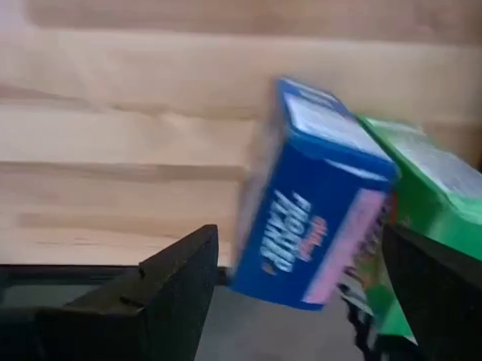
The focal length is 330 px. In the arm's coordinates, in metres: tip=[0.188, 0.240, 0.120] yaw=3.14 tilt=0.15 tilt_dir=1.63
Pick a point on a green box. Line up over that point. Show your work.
Green box: pixel (449, 204)
Where the gripper would land: (300, 212)
Gap right in the image ≈ 0.054 m
Gap up in the image ≈ 0.004 m
Image right, in the arm's axes = (cos(yaw), sin(yaw)) = (cos(3.14), sin(3.14)) = (-1.000, 0.002)
Image up, in the arm's axes = (-sin(yaw), cos(yaw)) = (-0.002, -1.000)
Move = gap right × image right + gap up × image up = 0.054 × (-1.000, 0.002) + 0.004 × (-0.002, -1.000) = (-0.054, -0.004) m
Goal = tip + move = (0.188, 0.240) + (-0.054, -0.004) = (0.134, 0.236) m
Length of the move = √((-0.054)² + (-0.004)²) = 0.054 m
Lined up before the move (within 0.02 m)? 0.054 ≥ 0.02, so no
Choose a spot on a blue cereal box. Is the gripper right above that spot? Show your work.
Blue cereal box: pixel (321, 178)
Where the gripper would land: (300, 212)
Gap right in the image ≈ 0.007 m
Gap up in the image ≈ 0.013 m
Image right, in the arm's axes = (cos(yaw), sin(yaw)) = (cos(3.14), sin(3.14)) = (-1.000, 0.002)
Image up, in the arm's axes = (-sin(yaw), cos(yaw)) = (-0.002, -1.000)
Move = gap right × image right + gap up × image up = 0.007 × (-1.000, 0.002) + 0.013 × (-0.002, -1.000) = (-0.007, -0.013) m
Goal = tip + move = (0.188, 0.240) + (-0.007, -0.013) = (0.181, 0.227) m
Length of the move = √((-0.007)² + (-0.013)²) = 0.015 m
Lined up (within 0.02 m)? 0.015 < 0.02, so yes
